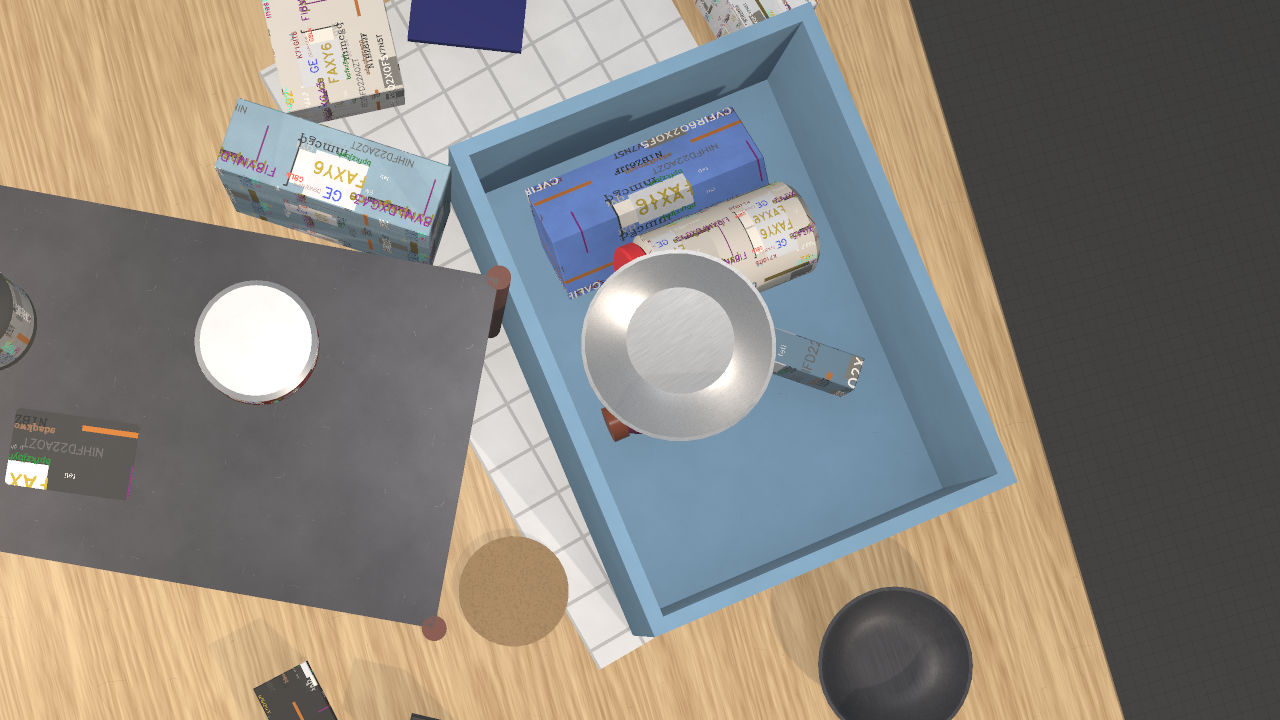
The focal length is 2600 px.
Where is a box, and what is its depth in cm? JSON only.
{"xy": [334, 184], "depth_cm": 195.5}
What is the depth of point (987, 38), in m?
2.998
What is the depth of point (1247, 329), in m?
2.987
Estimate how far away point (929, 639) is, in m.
2.165
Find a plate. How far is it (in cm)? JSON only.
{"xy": [678, 345], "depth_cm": 204.1}
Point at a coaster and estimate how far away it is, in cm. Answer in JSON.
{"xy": [513, 591], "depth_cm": 214.5}
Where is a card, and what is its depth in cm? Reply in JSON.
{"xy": [72, 454], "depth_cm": 181.4}
